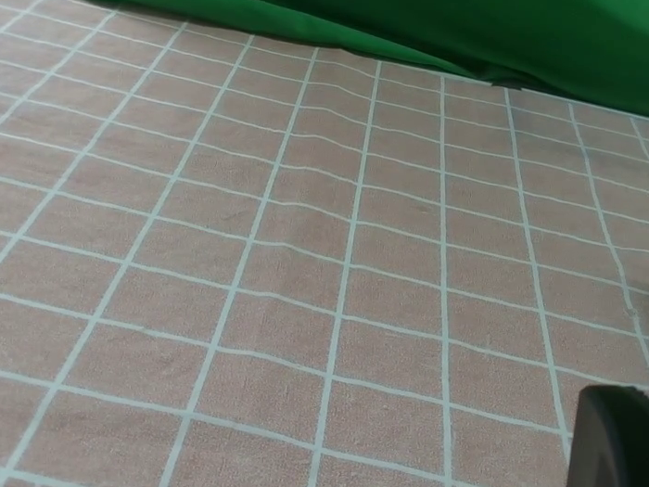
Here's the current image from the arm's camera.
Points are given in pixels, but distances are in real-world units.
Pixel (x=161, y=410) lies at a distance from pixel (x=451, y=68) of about forty-two centimetres.
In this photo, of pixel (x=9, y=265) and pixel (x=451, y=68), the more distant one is pixel (x=451, y=68).
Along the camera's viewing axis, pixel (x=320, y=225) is forty-seven centimetres out.
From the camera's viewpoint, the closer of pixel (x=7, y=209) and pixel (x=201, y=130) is pixel (x=7, y=209).
